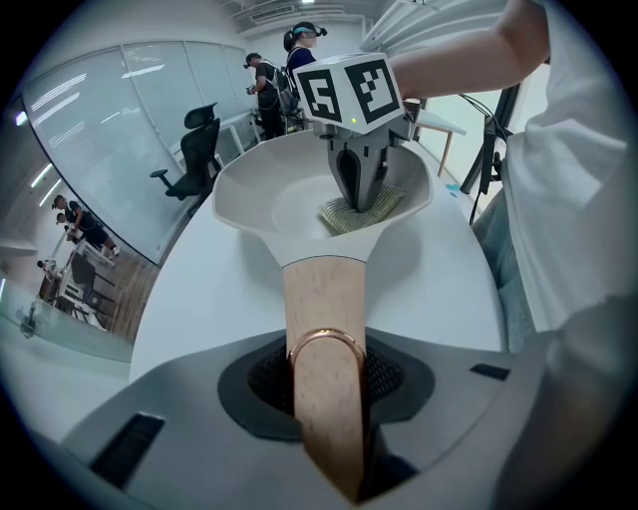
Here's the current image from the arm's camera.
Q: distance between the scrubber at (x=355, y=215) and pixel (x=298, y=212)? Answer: approximately 10 cm
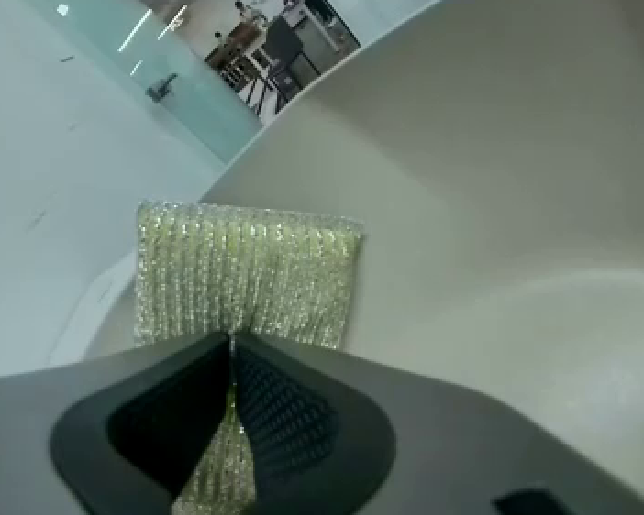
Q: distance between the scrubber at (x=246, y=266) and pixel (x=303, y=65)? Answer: approximately 329 cm
